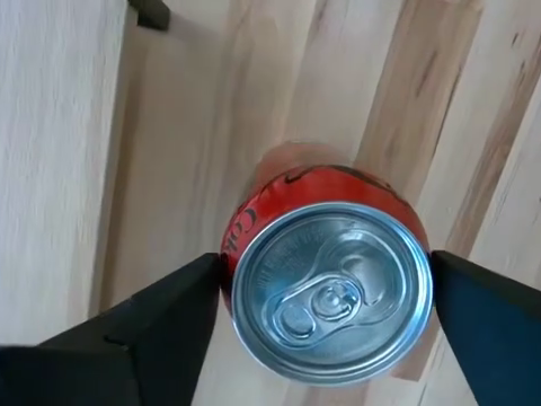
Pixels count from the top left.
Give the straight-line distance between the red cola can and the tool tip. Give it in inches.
0.5
